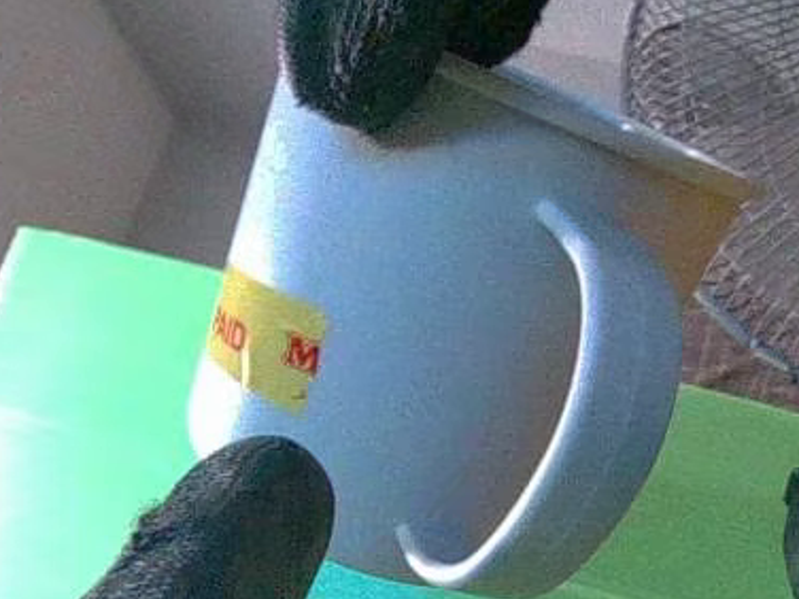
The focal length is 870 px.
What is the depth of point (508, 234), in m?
0.125
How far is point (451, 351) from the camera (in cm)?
13.2
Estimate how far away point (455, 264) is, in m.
0.127
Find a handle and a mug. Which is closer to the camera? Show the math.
Handle: at (593, 468), depth: about 10.7 cm
Mug: at (447, 311), depth: about 13.0 cm
Comparison: 10.7 < 13.0
Answer: handle
